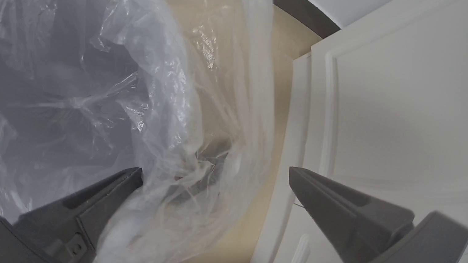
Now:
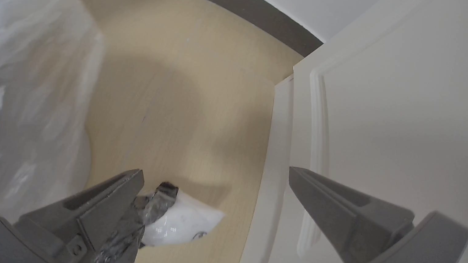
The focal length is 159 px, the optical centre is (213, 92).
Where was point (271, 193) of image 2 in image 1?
[295, 146]
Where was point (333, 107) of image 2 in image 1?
[342, 84]
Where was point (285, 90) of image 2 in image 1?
[303, 66]
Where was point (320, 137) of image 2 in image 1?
[333, 105]
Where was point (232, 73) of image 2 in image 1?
[260, 51]
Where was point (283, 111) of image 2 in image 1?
[302, 83]
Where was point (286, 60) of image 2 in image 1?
[302, 37]
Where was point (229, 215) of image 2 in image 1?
[263, 165]
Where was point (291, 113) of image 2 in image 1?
[309, 86]
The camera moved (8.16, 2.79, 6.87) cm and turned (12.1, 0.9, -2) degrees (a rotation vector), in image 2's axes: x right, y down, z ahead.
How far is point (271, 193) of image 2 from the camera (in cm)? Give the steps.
Match in image 1: (295, 146)
Lens distortion: too large to triangulate
Estimated depth ≈ 24.7 cm
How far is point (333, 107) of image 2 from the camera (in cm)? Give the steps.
Match in image 1: (342, 84)
Lens distortion: too large to triangulate
Estimated depth ≈ 19.9 cm
